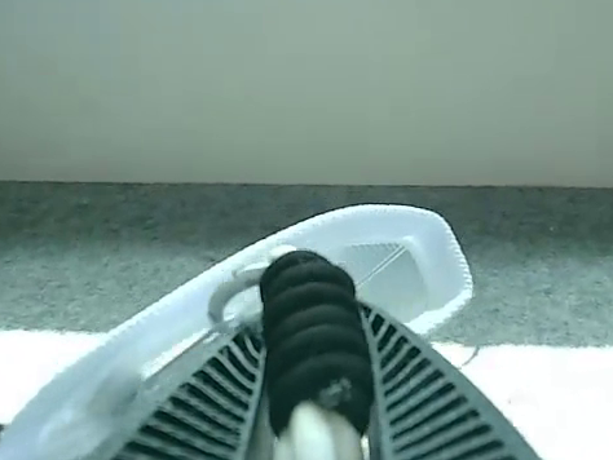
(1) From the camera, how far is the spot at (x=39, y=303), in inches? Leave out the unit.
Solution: 16.9
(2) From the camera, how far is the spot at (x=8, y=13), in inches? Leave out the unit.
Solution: 18.8
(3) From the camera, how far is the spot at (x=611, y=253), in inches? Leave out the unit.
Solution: 16.5
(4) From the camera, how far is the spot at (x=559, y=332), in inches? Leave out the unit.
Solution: 14.2
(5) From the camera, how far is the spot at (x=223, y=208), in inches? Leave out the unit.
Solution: 20.0
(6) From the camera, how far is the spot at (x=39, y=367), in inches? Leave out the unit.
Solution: 14.9
